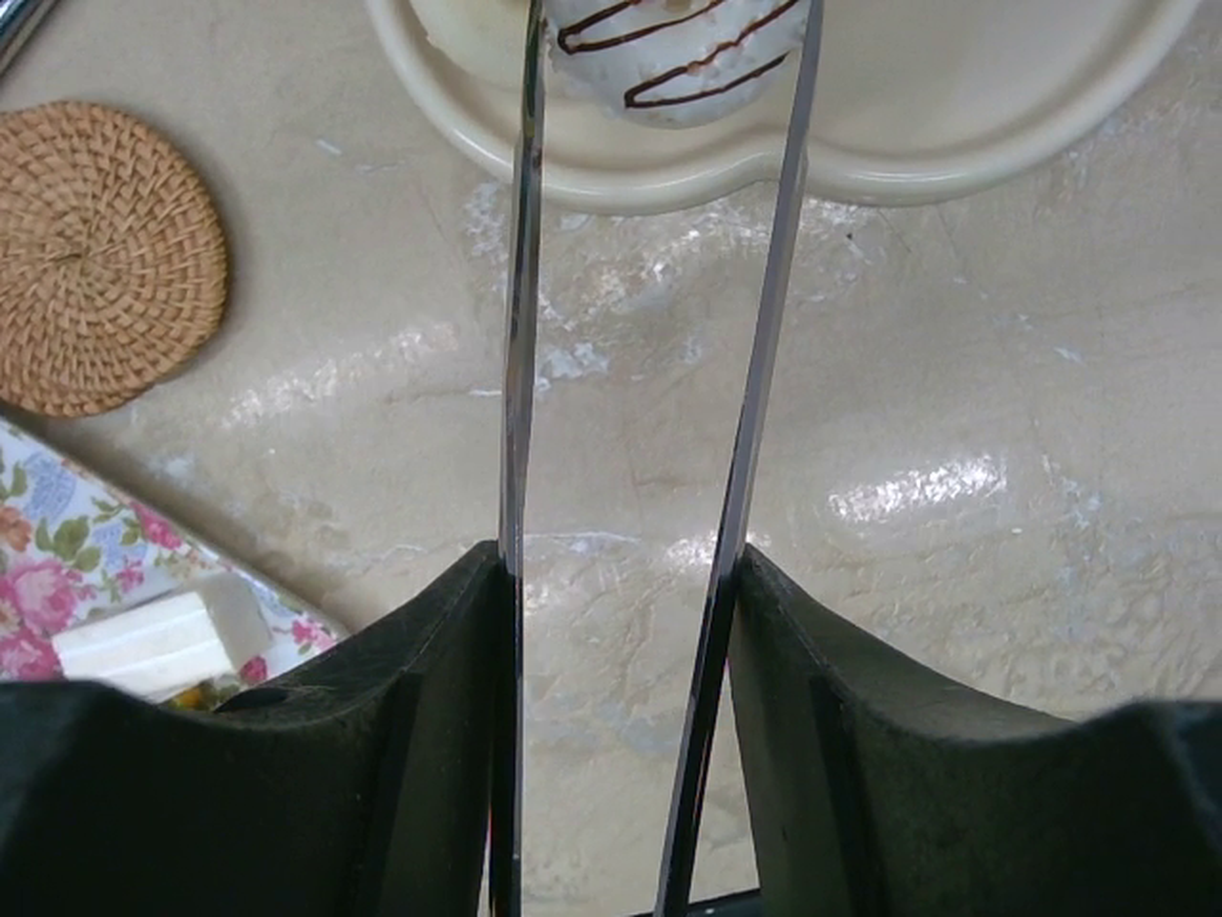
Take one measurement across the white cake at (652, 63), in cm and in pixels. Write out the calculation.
Actual span ~ 5.4 cm
Opposite edges: (556, 63), (785, 63)
Span in the image = 785 - 556 = 229 px
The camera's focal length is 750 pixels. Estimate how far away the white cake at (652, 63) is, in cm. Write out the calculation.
Distance from the camera = focal length * actual span / span in the image = 750 * 5.4 / 229 = 17.7 cm
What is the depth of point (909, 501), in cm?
26.3
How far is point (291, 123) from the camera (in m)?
0.254
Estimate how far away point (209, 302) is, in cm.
25.9
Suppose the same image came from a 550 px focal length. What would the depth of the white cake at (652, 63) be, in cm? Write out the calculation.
Distance from the camera = focal length * actual span / span in the image = 550 * 5.4 / 229 = 13.0 cm
